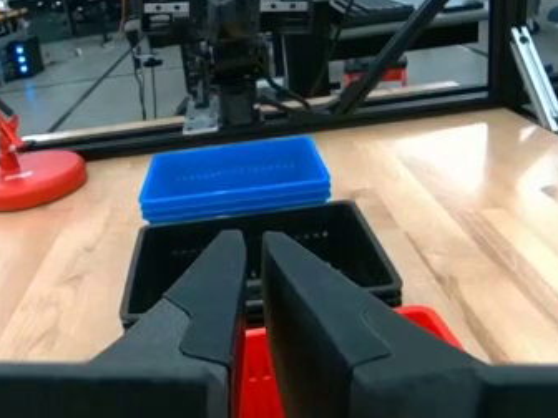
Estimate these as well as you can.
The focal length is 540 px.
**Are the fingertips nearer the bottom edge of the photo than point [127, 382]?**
No.

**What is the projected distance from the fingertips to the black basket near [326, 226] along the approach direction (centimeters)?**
That'd be 25.2 centimeters.

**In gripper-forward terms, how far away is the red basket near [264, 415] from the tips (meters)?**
0.108 meters or so.

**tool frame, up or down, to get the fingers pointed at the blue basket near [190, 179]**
In the gripper's own frame, pointing straight at the blue basket near [190, 179] requires the gripper to move down.

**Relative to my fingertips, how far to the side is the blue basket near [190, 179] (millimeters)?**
Something like 22 millimeters to the left.

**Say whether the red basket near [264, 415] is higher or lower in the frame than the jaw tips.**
In the frame, the red basket near [264, 415] appears lower than the jaw tips.

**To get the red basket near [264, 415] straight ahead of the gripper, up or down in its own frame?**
In the gripper frame, the vertical direction toward the red basket near [264, 415] is down.

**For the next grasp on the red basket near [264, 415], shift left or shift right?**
Right.

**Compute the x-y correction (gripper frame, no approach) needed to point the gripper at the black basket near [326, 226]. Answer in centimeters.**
The gripper should go 7.9 centimeters to the right and 11.7 centimeters down.

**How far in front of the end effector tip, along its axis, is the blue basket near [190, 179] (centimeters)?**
Still 39.1 centimeters.

